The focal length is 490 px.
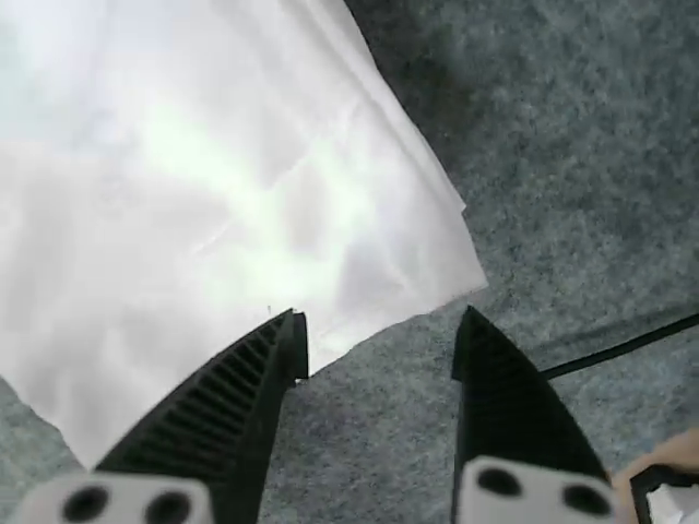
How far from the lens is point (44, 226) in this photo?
0.172 meters

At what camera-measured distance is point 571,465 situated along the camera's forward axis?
3.21 inches

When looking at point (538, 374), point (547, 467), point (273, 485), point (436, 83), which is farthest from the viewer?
point (273, 485)

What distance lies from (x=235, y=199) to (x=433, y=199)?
0.211 feet

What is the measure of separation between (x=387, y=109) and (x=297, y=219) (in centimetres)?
4.6

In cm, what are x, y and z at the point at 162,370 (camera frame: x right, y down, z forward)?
(-7.2, 4.6, 19.8)

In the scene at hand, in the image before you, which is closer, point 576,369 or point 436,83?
point 436,83

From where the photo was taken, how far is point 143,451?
8.4 centimetres

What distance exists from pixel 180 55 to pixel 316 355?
4.44 inches

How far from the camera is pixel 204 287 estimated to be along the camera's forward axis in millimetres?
180

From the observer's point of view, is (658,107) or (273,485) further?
(273,485)

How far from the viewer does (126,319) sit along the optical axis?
0.618 ft

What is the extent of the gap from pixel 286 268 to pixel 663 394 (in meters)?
0.155

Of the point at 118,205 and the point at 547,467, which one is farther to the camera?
the point at 118,205

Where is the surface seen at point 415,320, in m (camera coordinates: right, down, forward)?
(0.027, 0.024, 0.184)

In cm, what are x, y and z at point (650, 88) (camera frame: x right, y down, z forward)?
(8.8, -4.8, 14.3)

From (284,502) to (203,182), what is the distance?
159mm

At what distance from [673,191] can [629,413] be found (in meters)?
0.094

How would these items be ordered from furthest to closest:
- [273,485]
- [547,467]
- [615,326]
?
[273,485], [615,326], [547,467]

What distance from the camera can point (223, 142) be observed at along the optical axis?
154 millimetres

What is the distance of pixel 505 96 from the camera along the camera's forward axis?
0.478 ft

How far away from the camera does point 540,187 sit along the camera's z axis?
158mm

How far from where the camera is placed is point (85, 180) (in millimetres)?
164
